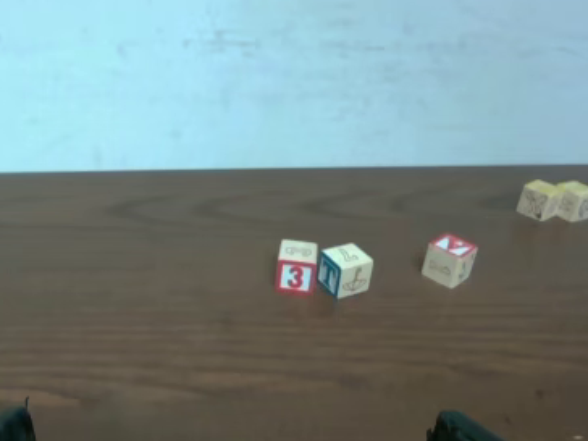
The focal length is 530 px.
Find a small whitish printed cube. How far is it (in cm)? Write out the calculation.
Pixel: (296, 264)
Opposite edges: (294, 293), (298, 241)
Span in the image = √((298 − 294)² + (293 − 241)²) = 52 px
True span ≈ 4.0 cm
Distance = focal length × true span ÷ span in the image = 530 × 4.0 ÷ 52 = 40.8 cm
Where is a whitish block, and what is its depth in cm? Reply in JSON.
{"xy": [579, 196], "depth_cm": 51.3}
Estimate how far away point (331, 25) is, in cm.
54.0
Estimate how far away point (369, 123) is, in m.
0.601
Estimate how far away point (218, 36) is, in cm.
53.4
